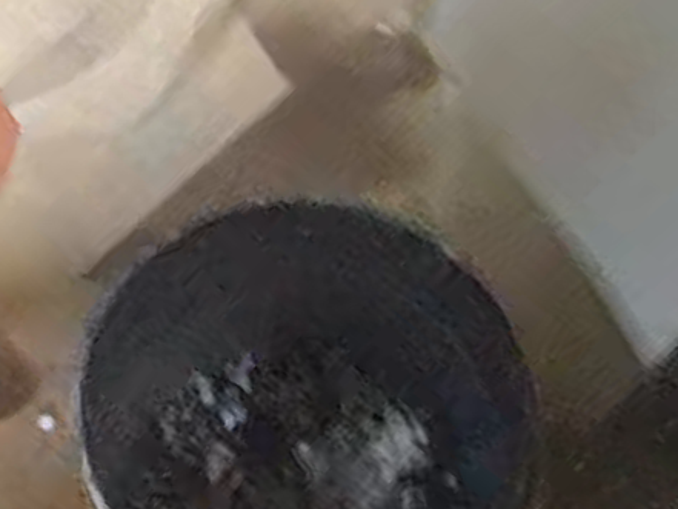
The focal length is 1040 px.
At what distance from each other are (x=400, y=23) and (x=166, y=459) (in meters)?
0.515

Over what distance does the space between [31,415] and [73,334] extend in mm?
90

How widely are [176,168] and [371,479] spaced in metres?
0.398

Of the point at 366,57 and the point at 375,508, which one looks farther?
the point at 366,57

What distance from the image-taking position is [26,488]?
0.927 meters

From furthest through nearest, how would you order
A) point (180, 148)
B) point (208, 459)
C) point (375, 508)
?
1. point (180, 148)
2. point (208, 459)
3. point (375, 508)

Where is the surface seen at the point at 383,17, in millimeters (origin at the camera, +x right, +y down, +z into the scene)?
(46, -251, 1120)

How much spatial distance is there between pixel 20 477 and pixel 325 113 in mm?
516

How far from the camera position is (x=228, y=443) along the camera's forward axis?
881mm

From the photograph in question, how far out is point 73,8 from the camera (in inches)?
44.75

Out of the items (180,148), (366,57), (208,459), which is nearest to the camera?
(208,459)

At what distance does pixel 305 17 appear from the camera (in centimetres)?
119.7

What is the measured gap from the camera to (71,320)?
1.002 m

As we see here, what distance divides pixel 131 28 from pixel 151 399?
0.378m

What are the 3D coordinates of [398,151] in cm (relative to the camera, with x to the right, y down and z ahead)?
(6.3, -10.9, 111.2)

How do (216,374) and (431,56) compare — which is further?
(431,56)

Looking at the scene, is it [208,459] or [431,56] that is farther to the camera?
[431,56]

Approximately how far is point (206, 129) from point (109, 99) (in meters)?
0.109

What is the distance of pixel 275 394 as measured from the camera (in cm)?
89.3

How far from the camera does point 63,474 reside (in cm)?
93.1

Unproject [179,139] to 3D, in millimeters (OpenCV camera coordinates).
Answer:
(-157, -113, 1020)

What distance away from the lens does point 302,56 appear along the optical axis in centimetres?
119.7

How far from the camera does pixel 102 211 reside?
103.0 cm
